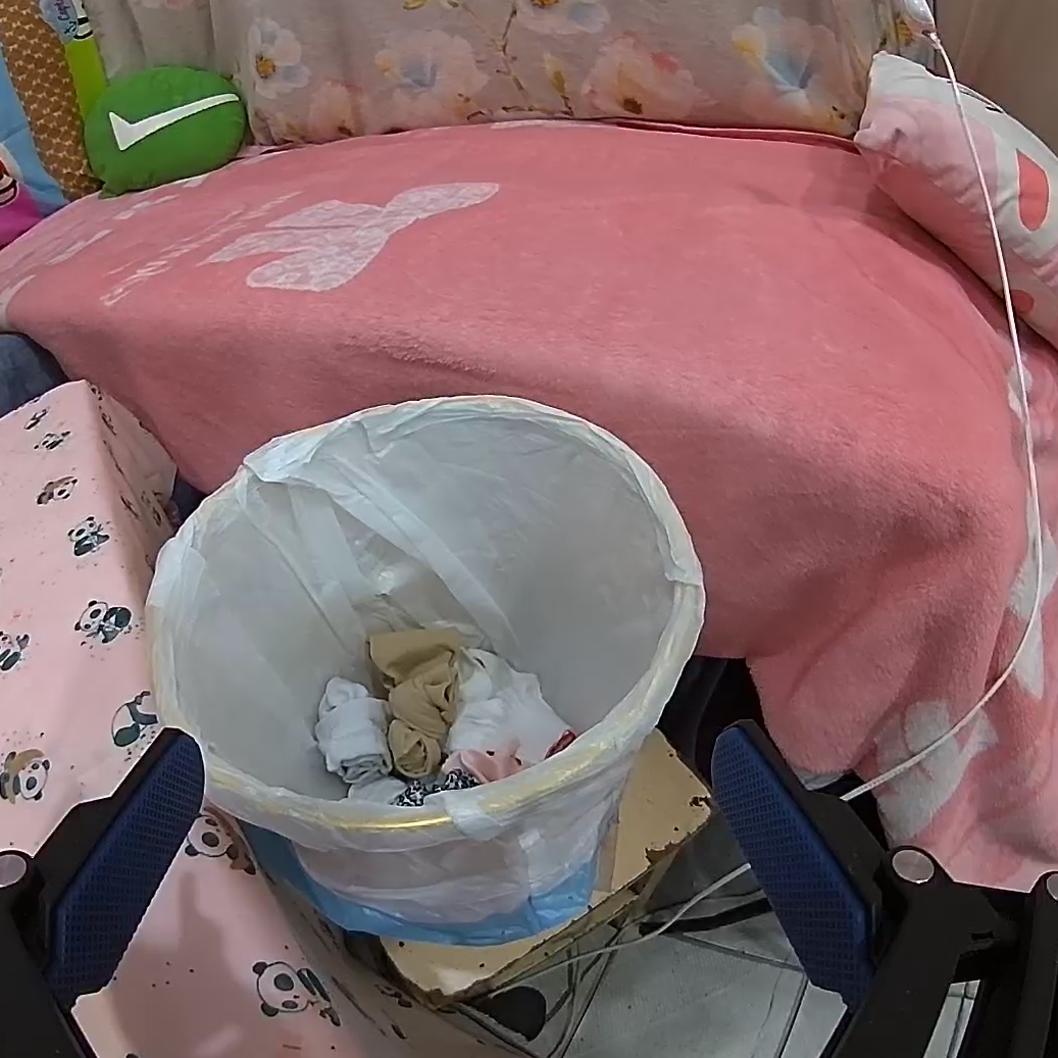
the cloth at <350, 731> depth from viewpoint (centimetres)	39.3
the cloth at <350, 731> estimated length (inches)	2.7
